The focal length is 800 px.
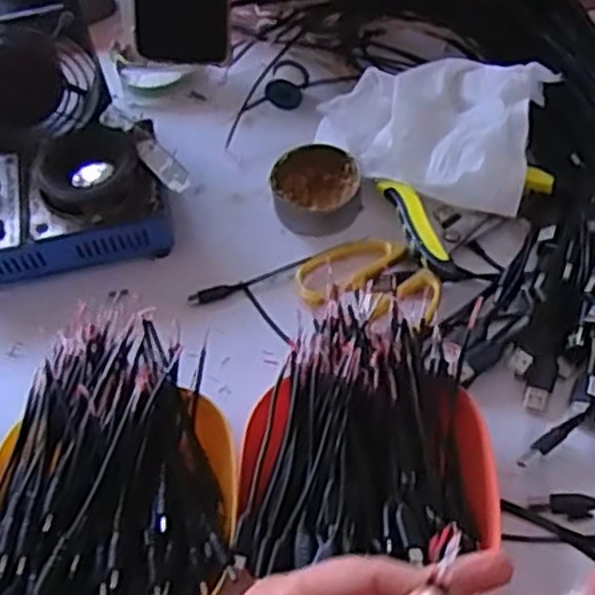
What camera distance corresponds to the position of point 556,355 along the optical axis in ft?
1.574

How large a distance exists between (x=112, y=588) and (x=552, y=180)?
1.225ft

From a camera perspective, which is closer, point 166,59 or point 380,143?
point 380,143

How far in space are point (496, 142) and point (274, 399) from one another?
9.34 inches

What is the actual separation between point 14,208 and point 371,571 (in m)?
0.382

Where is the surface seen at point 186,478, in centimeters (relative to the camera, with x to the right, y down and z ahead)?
(-5.9, 9.7, 43.2)

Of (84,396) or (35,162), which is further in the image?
(35,162)

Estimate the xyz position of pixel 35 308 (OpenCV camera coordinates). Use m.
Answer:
(-0.180, 0.008, 0.559)

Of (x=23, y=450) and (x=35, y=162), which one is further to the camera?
(x=35, y=162)

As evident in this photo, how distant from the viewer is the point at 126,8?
25.45 inches

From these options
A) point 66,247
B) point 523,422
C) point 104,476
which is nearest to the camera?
point 104,476

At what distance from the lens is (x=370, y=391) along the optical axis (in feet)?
1.423

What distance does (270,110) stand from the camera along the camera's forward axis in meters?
0.630

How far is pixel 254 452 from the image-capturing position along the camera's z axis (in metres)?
0.442

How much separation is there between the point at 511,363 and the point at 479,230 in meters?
0.108

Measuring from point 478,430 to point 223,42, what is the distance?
14.73 inches

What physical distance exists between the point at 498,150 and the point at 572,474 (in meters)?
0.222

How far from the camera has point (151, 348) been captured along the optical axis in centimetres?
47.1

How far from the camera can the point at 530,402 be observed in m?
0.475

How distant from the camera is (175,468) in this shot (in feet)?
1.425

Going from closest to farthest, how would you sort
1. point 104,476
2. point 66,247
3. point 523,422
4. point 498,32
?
point 104,476 → point 523,422 → point 66,247 → point 498,32

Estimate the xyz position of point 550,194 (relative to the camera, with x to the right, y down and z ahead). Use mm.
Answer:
(174, -71, 540)

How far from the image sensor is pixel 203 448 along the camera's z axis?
450 mm
